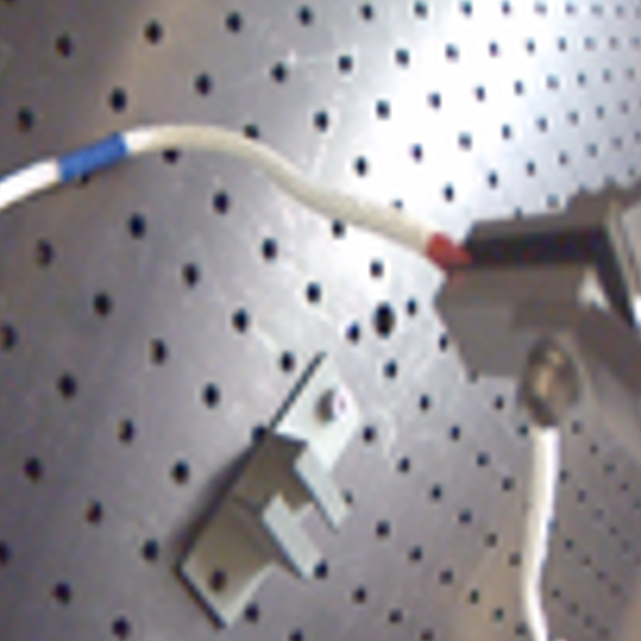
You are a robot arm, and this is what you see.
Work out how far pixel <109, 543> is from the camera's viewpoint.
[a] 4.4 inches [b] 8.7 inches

b

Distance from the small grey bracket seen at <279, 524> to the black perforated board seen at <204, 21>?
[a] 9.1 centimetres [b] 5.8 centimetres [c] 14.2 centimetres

c

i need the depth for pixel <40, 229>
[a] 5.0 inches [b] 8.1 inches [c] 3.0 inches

b

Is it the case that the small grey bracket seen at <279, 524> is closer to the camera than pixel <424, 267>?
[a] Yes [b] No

a

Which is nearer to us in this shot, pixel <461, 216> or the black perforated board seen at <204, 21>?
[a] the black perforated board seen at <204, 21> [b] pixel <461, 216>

a

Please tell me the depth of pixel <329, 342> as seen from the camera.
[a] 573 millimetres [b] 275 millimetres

b

